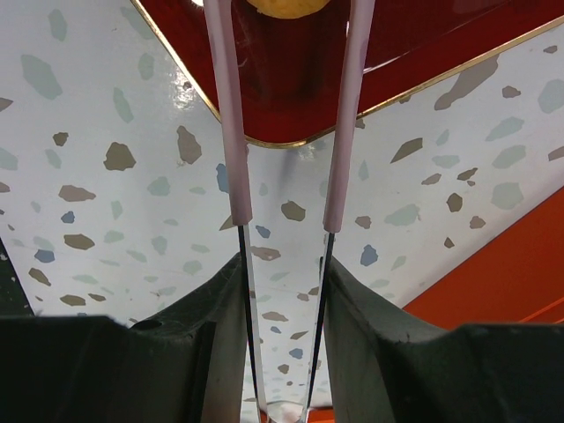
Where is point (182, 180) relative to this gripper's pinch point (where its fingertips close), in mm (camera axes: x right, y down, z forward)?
(-56, -38, 38)

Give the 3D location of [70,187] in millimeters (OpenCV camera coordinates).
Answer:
(-123, -17, 192)

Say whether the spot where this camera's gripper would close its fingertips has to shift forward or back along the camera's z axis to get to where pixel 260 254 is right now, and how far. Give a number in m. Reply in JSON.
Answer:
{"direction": "forward", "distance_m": 0.075}

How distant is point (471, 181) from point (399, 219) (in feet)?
0.14

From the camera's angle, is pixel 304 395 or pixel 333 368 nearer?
pixel 333 368

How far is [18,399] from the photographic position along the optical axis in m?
0.03

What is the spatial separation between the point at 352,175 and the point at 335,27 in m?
0.07

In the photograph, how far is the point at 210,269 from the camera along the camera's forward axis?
235 mm

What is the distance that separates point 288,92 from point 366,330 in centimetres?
11.6

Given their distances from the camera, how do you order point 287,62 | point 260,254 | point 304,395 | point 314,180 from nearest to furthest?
point 287,62 → point 314,180 → point 260,254 → point 304,395

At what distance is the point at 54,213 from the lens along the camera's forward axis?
0.20 metres

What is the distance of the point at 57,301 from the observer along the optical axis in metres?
0.26

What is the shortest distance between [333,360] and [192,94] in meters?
0.13

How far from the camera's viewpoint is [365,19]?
11.1 centimetres

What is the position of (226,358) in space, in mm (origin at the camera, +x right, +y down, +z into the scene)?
(-16, 37, 90)

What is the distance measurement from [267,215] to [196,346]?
0.14 meters

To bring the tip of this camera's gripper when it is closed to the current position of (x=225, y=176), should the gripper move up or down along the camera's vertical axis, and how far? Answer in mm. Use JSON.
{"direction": "up", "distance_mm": 39}

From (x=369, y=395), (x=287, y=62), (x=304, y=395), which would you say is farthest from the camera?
(x=304, y=395)

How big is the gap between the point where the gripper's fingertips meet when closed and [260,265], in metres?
0.09

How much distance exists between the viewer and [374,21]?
13.4cm

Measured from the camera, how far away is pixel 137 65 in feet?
0.49

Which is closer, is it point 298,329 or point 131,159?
point 131,159

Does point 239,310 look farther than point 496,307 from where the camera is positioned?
No

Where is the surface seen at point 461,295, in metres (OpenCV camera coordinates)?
(0.108, 0.049, 0.216)

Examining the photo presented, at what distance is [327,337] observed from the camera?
126 mm

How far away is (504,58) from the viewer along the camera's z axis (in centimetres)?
14.3

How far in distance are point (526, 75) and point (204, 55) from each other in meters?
0.14
